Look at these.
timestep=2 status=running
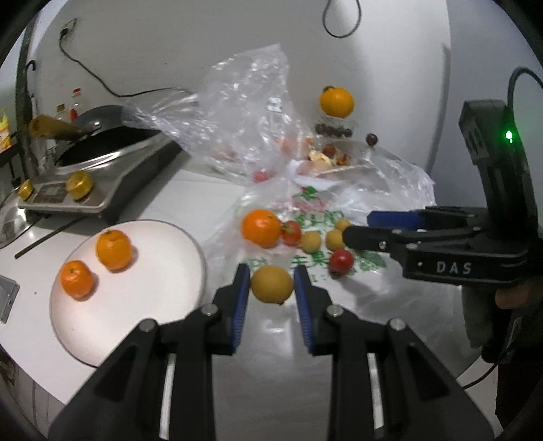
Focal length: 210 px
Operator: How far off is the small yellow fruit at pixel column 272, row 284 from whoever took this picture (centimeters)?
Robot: Approximately 11.3 cm.
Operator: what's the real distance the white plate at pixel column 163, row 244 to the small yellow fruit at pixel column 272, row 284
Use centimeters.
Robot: Approximately 15.1 cm.
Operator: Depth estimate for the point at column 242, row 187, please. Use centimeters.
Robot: Approximately 36.7 cm.
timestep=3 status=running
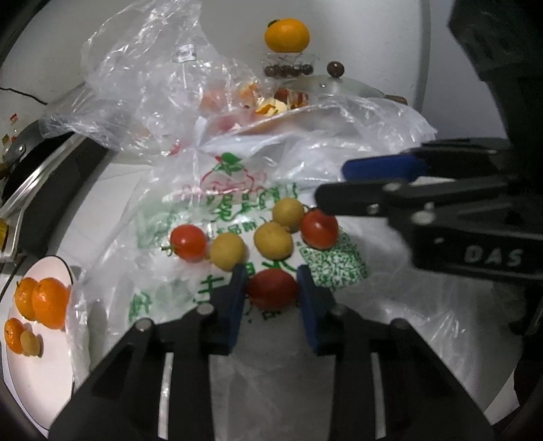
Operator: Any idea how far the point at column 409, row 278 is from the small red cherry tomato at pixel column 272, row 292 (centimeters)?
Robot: Approximately 10.3 cm.
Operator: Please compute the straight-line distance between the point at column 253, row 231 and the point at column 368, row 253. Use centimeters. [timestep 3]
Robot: Approximately 9.2 cm.
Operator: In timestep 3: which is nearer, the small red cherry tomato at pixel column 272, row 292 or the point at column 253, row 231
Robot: The small red cherry tomato at pixel column 272, row 292.
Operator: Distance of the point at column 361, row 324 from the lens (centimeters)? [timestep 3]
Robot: Approximately 6.6 cm.
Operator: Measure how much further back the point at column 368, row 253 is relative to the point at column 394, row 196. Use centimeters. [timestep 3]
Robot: Approximately 7.4 cm.
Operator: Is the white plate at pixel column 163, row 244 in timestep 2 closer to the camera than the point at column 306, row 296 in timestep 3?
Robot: Nope.
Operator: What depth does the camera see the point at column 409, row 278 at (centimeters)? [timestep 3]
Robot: Approximately 12.4 cm.
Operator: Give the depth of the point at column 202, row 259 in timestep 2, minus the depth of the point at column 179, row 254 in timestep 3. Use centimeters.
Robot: 3.8 cm.
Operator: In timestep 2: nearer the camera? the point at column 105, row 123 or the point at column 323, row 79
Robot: The point at column 105, row 123.
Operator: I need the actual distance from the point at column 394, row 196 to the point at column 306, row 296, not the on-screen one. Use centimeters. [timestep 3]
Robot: Approximately 5.8 cm.
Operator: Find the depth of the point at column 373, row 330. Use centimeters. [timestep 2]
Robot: Approximately 6.6 cm.
